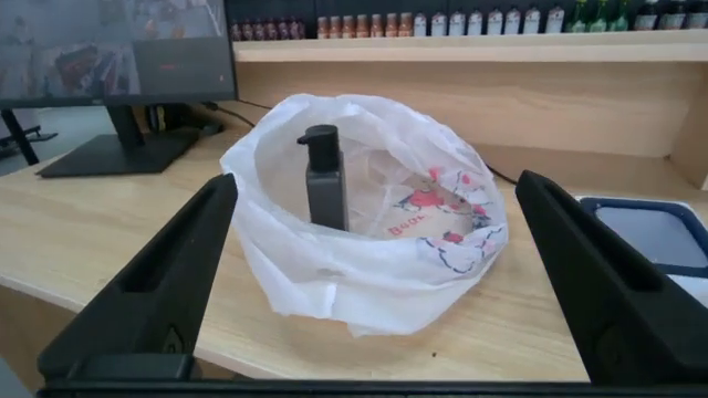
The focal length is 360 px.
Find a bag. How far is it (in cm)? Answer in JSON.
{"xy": [377, 276], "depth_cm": 31.7}
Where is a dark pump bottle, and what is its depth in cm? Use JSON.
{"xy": [325, 181], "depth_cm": 34.5}
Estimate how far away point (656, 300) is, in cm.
7.1
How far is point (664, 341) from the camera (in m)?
0.06
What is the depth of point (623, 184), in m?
0.49
